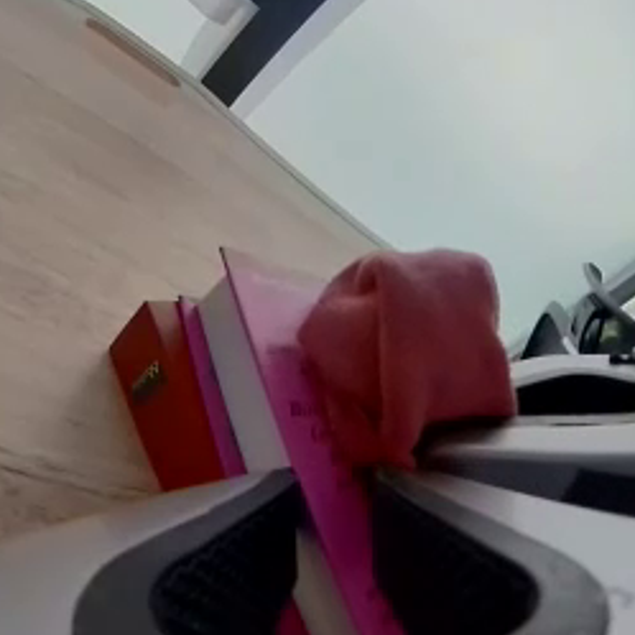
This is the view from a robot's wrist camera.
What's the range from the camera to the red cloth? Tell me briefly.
The red cloth appears at a camera distance of 10.2 cm.
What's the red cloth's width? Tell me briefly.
The real width of the red cloth is roughly 5.5 cm.
